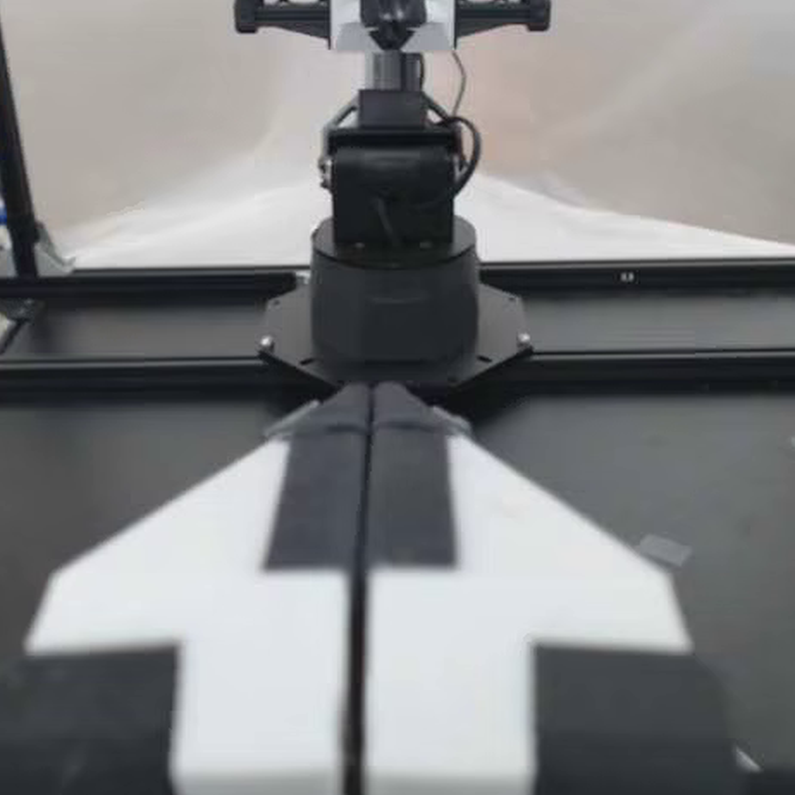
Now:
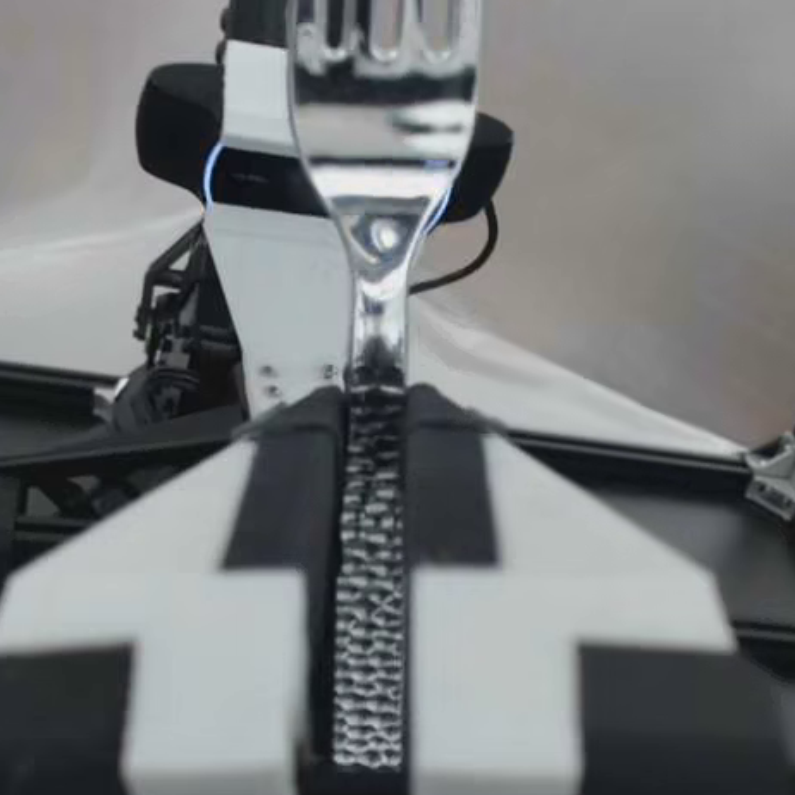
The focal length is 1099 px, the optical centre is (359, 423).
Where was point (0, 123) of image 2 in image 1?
[201, 95]
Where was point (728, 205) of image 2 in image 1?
[781, 44]
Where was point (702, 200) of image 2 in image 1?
[759, 45]
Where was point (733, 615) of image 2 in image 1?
out of view
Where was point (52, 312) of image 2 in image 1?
[256, 238]
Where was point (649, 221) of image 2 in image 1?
[720, 75]
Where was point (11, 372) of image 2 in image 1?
[232, 270]
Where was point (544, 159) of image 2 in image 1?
[624, 46]
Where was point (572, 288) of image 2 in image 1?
[668, 151]
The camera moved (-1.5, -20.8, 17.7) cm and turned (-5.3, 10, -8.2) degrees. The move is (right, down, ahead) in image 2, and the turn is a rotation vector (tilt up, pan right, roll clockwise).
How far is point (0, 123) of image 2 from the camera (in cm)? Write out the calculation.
Match in image 1: (201, 95)
Lens distortion: small
With the camera's turn undone = (201, 95) rotated by (5.3, -10, 8.2) degrees = (50, -70)
Disparity in y = -70 - 123 = -193 px
Pixels from centre = -70 - 423 = -493 px
Depth = (focal length * move down - pixels from centre * move ahead) / disparity = (1099 * (-20.8) - (-493) * 17.7) / (-193) = (-22859.2 - (-8726.1)) / (-193) = -14133.1 / (-193) = 73.2 cm
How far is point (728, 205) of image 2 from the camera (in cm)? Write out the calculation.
Match in image 1: (781, 44)
Lens distortion: small
With the camera's turn undone = (781, 44) rotated by (5.3, -10, 8.2) degrees = (638, 1)
Disparity in y = 1 - 205 = -204 px
Pixels from centre = 1 - 423 = -422 px
Depth = (focal length * move down - pixels from centre * move ahead) / disparity = (1099 * (-20.8) - (-422) * 17.7) / (-204) = (-22859.2 - (-7469.4)) / (-204) = -15389.8 / (-204) = 75.4 cm
